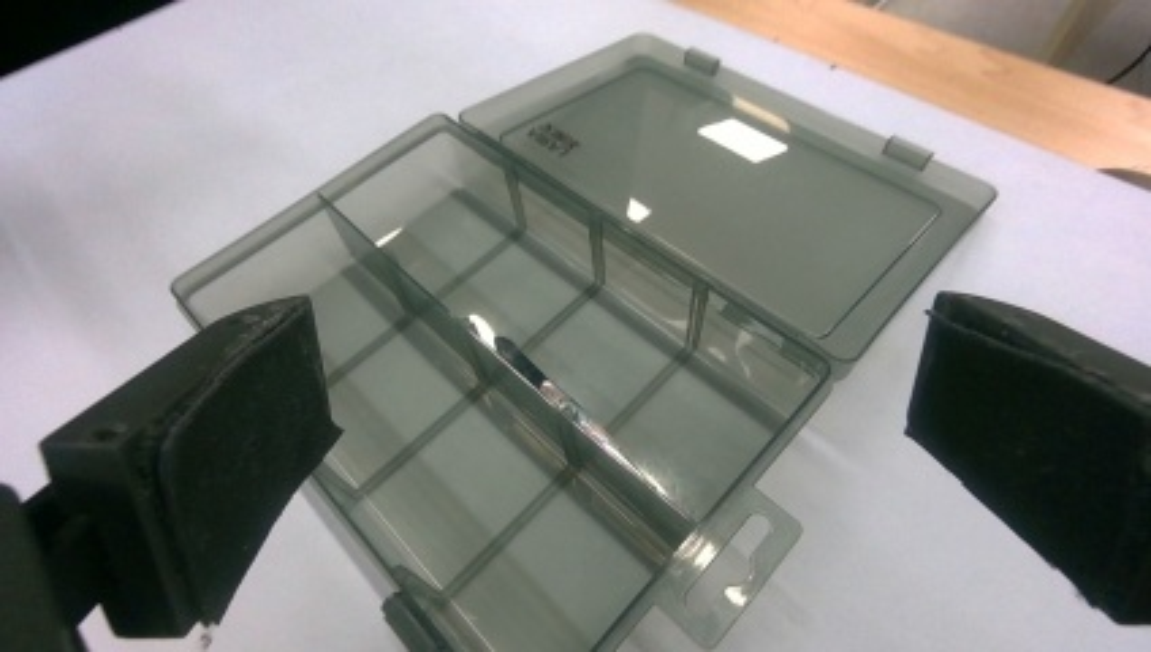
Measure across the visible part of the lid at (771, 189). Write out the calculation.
Physical size ≈ 19.9 cm
Endpoints: (565, 65), (921, 279)
Size in the image = √((921 - 565)² + (279 - 65)²) = 415 px
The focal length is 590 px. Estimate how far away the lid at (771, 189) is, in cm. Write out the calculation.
Depth = focal length × physical size / size in the image = 590 × 19.9 / 415 = 28.3 cm
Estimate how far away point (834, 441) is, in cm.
20.4
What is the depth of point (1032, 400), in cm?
6.8
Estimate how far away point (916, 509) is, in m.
0.19
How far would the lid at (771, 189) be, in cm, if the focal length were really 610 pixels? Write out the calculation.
Depth = focal length × physical size / size in the image = 610 × 19.9 / 415 = 29.3 cm
